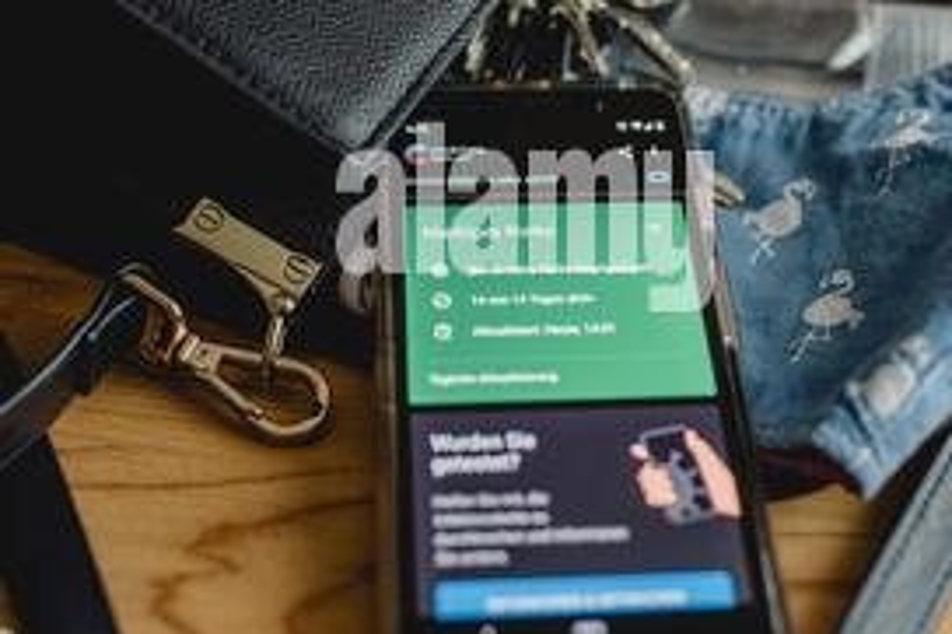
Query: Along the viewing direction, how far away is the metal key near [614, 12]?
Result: 661 millimeters.
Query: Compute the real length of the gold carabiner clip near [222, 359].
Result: Approximately 53 millimeters.
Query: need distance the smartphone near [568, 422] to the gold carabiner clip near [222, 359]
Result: I'd say 80 millimeters.
